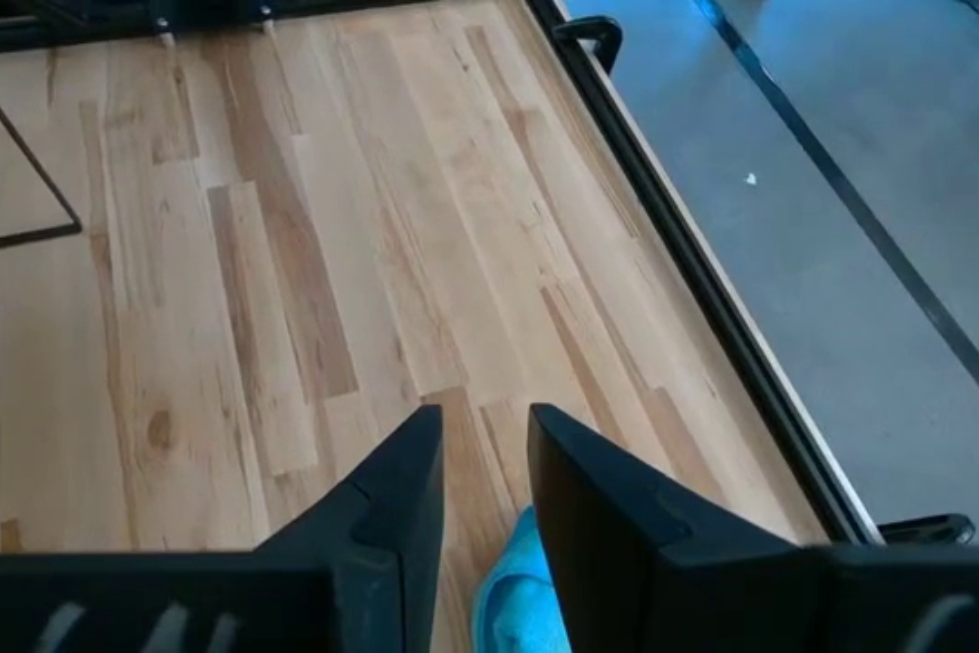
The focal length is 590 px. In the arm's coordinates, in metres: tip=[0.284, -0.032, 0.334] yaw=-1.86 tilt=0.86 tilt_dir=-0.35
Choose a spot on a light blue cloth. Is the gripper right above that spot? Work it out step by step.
Light blue cloth: at (517, 623)
Going straight down, the gripper lands at: (415, 592)
Gap right in the picture ≈ 0.063 m
Gap up in the picture ≈ -0.021 m
Picture right, in the arm's axes = (cos(yaw), sin(yaw)) = (cos(-1.86), sin(-1.86)) = (-0.285, -0.958)
Picture up, in the arm's axes = (-sin(yaw), cos(yaw)) = (0.958, -0.285)
Move = gap right * picture right + gap up * picture up = 0.063 * (-0.285, -0.958) + (-0.021) * (0.958, -0.285) = (-0.038, -0.054) m
Goal = tip + move = (0.284, -0.032) + (-0.038, -0.054) = (0.246, -0.086) m
Length of the move = sqrt((-0.038)^2 + (-0.054)^2) = 0.066 m
Lined up (within 0.02 m)? 0.066 >= 0.02, so no
